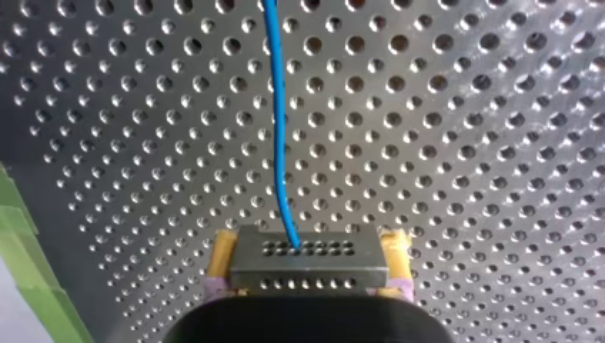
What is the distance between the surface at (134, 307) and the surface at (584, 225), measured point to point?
Roughly 336 mm
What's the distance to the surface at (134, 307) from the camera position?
Roughly 364 mm
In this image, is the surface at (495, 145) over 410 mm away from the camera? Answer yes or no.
No
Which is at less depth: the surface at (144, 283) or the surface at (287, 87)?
The surface at (287, 87)
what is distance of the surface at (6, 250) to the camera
Roughly 335 mm
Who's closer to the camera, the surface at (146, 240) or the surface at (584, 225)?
The surface at (584, 225)
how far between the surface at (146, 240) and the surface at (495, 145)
Roughly 236 mm
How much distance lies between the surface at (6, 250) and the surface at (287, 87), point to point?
Roughly 270 mm
